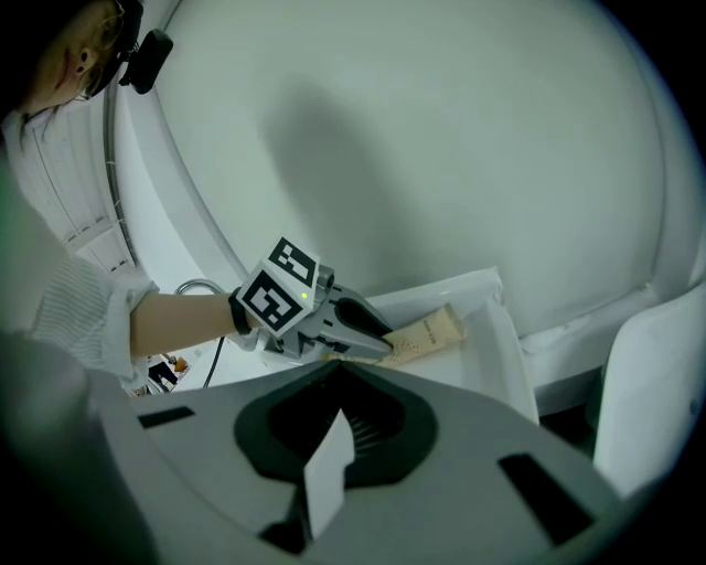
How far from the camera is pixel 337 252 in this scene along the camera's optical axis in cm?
44.9

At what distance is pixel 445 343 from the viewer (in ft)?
0.576

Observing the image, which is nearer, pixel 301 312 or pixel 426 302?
pixel 301 312

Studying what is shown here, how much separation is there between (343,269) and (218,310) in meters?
0.328

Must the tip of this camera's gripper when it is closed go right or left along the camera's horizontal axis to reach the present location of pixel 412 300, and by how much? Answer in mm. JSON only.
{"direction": "right", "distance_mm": 98}

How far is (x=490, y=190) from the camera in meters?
0.250

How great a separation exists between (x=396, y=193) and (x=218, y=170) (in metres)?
0.591

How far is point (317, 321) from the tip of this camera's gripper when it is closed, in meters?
0.078

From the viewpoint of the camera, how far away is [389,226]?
0.366 meters

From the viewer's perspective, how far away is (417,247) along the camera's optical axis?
1.222 ft

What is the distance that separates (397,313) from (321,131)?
40.5 cm

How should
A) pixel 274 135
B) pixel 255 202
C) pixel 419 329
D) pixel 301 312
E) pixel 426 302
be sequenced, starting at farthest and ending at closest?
pixel 255 202 → pixel 274 135 → pixel 426 302 → pixel 419 329 → pixel 301 312

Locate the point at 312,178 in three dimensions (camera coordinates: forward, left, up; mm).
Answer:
(356, 92, 245)

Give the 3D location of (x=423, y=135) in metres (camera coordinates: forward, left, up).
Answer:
(0.241, -0.136, 0.276)

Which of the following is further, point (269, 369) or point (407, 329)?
point (269, 369)

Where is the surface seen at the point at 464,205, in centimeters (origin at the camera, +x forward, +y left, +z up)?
(28.6, -23.4, 15.4)

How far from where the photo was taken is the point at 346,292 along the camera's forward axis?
241mm

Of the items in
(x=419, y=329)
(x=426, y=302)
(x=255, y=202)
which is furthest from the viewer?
(x=255, y=202)

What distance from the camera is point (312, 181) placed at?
1.183ft

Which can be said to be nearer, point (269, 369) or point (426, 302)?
point (426, 302)

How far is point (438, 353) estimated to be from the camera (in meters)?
0.193

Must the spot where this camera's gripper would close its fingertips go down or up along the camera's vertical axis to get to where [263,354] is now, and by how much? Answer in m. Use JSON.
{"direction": "down", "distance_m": 0.147}

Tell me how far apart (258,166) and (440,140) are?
0.451m

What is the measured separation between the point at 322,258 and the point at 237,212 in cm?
35.9

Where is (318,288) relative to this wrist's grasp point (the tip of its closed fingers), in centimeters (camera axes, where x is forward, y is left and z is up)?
(8.8, 3.2, 4.4)

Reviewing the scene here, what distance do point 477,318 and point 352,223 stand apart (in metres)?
0.322

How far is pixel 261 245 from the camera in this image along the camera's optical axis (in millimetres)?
534
